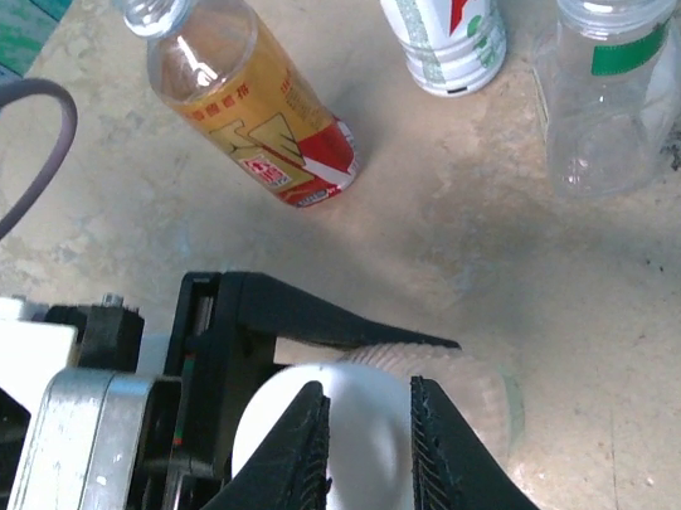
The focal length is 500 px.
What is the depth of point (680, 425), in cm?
24.4
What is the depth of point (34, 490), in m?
0.103
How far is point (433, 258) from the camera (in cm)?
31.4
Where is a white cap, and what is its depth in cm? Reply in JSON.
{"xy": [368, 443], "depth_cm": 9.9}
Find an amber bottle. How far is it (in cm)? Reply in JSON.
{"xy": [244, 97], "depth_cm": 24.0}
